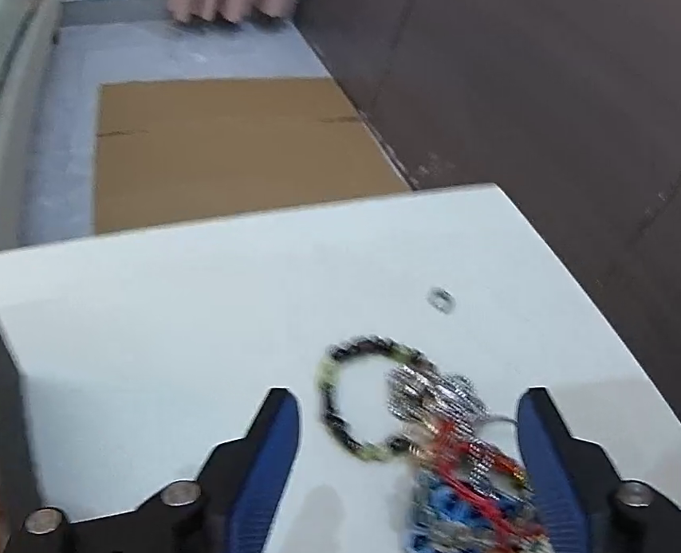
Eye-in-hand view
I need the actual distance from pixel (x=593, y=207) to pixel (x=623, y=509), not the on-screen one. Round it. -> 28 in.
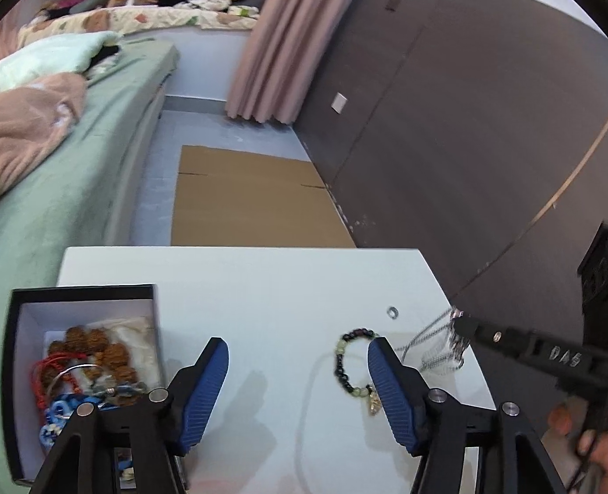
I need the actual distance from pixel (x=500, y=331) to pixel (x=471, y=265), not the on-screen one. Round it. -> 22 in.
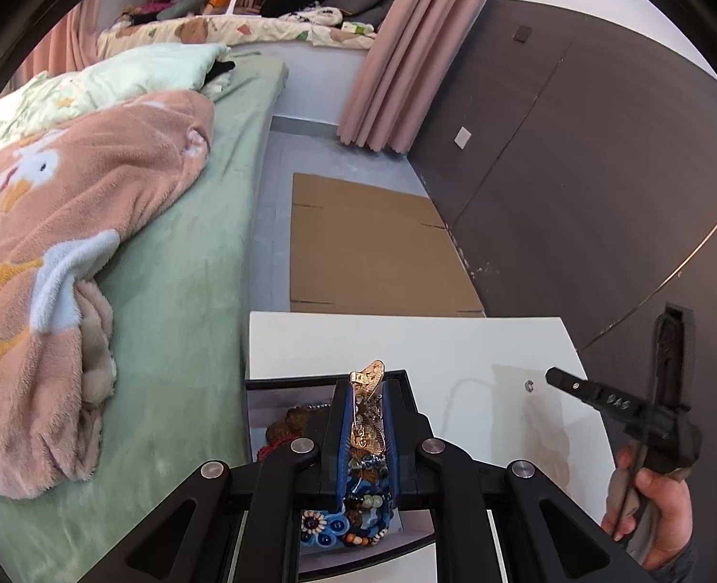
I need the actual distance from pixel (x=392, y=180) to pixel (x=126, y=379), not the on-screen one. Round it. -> 56 in.
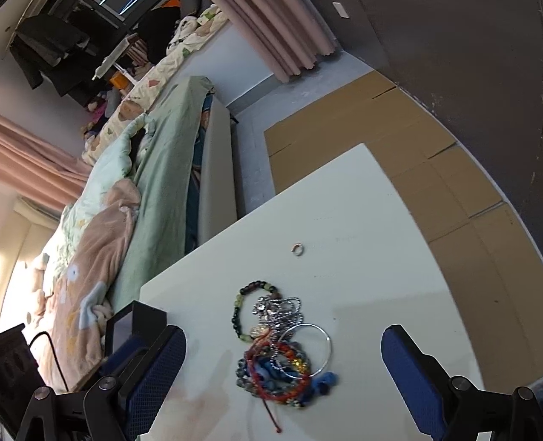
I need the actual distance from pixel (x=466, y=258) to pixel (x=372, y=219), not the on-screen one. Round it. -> 19 in.
